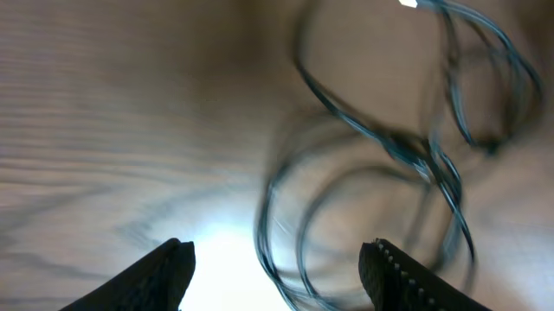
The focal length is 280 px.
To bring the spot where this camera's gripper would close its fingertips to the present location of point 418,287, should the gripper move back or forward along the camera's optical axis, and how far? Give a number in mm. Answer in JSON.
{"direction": "back", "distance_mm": 29}

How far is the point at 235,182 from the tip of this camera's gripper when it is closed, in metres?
0.123

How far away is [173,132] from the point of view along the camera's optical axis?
202mm

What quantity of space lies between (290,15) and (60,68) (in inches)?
6.46

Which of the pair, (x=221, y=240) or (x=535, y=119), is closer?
(x=221, y=240)

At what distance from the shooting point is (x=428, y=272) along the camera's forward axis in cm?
7.1

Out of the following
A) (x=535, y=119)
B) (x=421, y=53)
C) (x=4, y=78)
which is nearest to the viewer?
(x=4, y=78)

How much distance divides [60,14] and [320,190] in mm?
219

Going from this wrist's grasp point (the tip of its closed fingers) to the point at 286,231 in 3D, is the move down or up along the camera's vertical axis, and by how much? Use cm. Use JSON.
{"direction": "down", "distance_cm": 2.6}

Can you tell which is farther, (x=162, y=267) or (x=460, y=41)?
(x=460, y=41)

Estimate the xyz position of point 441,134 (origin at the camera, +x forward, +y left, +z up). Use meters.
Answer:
(0.247, -0.143, 0.019)

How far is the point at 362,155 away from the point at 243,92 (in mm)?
109

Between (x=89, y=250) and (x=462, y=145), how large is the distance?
1.033ft

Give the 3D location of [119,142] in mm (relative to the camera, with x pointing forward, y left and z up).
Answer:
(195, 112, 10)

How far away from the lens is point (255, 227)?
21.9 cm

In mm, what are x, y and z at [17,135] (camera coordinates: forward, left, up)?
(182, 171, 14)

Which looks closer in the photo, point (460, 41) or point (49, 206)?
point (49, 206)

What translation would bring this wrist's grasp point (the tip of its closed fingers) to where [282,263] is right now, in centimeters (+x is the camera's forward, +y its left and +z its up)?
(13.1, -0.4, -5.3)

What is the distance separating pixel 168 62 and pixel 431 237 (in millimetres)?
264

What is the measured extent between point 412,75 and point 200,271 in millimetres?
235

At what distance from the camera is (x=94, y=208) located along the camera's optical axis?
195 mm

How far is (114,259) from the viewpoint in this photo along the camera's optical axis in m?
0.200

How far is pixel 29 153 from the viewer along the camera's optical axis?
184 mm

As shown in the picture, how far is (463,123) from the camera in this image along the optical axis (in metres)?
0.251

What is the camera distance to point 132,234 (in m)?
0.201

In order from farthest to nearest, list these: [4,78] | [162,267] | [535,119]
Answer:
[535,119], [4,78], [162,267]

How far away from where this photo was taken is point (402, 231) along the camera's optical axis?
0.809ft
